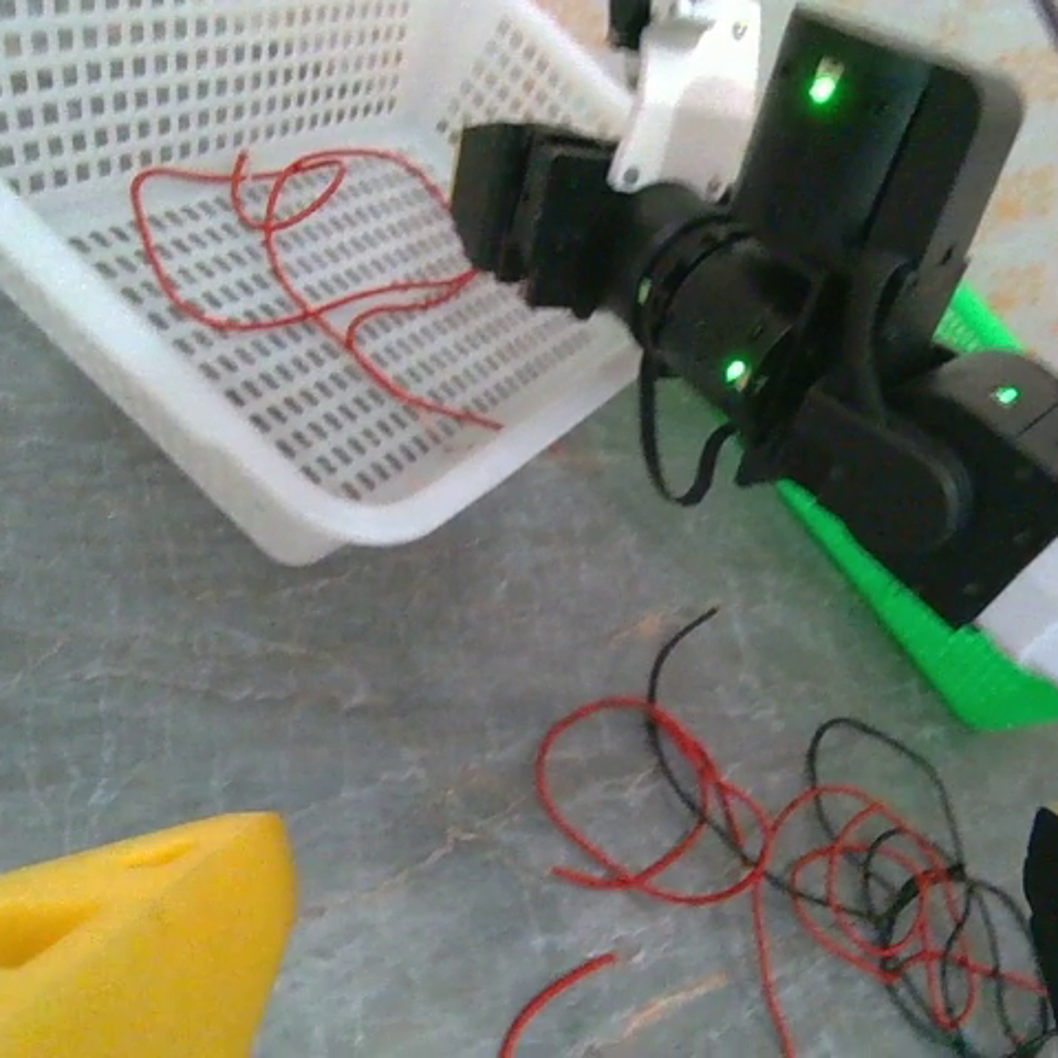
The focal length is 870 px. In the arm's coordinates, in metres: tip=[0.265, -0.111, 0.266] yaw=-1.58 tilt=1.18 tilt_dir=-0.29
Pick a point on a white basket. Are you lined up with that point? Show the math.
White basket: at (78, 93)
Where the gripper would land if lowered straight down: below the picture
Error right in the picture ≈ -0.155 m
Error up in the picture ≈ 0.327 m
Picture right, in the arm's axes = (cos(yaw), sin(yaw)) = (cos(-1.58), sin(-1.58)) = (-0.009, -1.000)
Picture up, in the arm's axes = (-sin(yaw), cos(yaw)) = (1.000, -0.009)
Move = error right × picture right + error up × picture up = -0.155 × (-0.009, -1.000) + 0.327 × (1.000, -0.009) = (0.328, 0.152) m
New position = tip + move = (0.265, -0.111) + (0.328, 0.152) = (0.593, 0.041) m
Length of the move = √(0.328² + 0.152²) = 0.362 m
Lined up (within 0.02 m)? 0.362 ≥ 0.02, so no
